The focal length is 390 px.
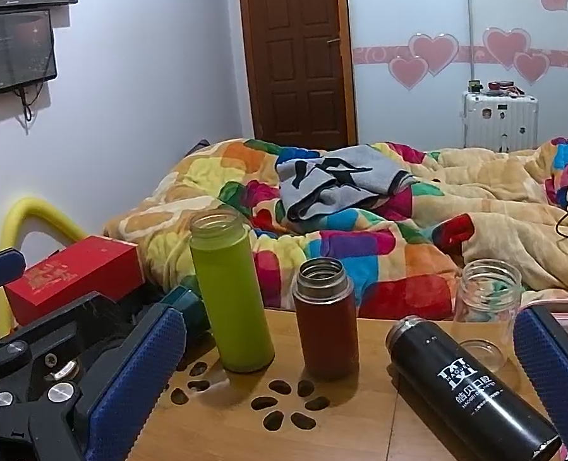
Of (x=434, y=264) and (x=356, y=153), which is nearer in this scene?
(x=434, y=264)

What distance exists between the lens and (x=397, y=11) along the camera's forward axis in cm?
190.2

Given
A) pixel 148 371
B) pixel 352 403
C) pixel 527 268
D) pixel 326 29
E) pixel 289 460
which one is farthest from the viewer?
pixel 326 29

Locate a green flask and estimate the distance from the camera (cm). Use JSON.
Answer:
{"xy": [230, 293], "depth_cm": 38.7}

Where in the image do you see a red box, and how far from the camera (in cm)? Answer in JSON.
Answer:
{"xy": [74, 277], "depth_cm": 65.7}

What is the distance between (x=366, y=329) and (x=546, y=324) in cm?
40.0

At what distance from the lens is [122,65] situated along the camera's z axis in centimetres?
176.9

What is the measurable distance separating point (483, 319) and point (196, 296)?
1.062 feet

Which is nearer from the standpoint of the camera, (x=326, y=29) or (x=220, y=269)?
(x=220, y=269)

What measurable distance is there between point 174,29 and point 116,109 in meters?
0.744

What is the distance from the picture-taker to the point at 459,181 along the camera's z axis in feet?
3.481

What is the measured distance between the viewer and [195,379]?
429 mm

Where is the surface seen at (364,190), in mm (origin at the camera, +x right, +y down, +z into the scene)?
(194, -96, 925)

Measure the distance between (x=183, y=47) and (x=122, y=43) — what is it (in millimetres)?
594

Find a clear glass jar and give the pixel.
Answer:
(485, 302)

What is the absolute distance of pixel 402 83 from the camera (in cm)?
208.5

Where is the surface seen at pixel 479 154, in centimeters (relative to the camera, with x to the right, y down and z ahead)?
(64.3, -24.8, 115.9)

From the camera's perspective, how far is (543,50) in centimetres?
166.9

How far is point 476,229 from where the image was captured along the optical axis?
68.5cm

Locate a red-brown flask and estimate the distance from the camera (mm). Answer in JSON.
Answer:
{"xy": [325, 318], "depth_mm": 364}

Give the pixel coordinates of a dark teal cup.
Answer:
(182,302)

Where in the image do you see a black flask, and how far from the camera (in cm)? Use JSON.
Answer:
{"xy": [472, 397], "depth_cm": 27.6}

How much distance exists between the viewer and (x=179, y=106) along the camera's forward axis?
2299 mm
